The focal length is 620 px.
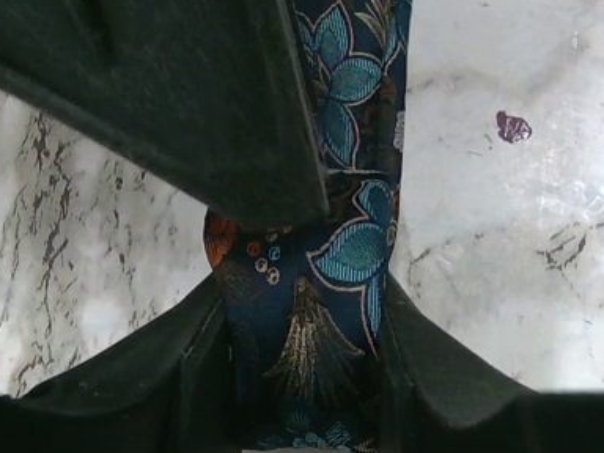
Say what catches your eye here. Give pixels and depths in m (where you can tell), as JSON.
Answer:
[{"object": "marble table", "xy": [582, 132], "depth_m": 0.154}, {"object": "floral tie", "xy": [338, 101]}]

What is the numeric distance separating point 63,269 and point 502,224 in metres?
0.112

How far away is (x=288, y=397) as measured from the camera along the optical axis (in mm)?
104

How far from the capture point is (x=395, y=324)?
102 millimetres

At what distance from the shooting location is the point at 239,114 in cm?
8.5

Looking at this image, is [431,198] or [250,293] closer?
[250,293]

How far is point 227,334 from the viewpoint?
9.7 centimetres

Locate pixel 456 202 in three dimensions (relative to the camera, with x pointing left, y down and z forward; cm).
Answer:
(-3.9, -0.6, 15.4)

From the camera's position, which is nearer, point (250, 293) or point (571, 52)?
point (250, 293)

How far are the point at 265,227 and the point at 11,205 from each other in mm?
97

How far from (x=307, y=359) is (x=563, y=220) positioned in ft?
0.280

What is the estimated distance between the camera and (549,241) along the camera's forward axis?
15.2cm

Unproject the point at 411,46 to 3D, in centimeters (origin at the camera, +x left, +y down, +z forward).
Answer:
(-2.9, -4.7, 15.8)

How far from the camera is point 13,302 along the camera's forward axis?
0.524 feet

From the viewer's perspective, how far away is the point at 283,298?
10.2 centimetres

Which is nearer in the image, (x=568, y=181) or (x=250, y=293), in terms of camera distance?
(x=250, y=293)

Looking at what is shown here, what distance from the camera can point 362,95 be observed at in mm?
132
